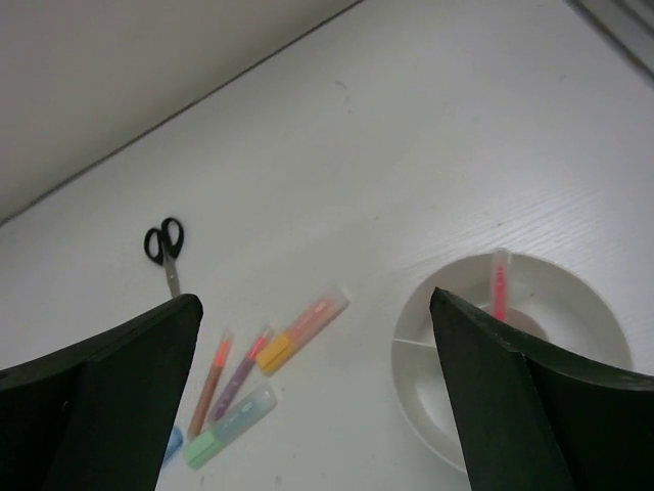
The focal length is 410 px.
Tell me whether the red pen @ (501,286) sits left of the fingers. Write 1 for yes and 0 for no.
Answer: 0
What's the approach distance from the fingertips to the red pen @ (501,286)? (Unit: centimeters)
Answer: 7.3
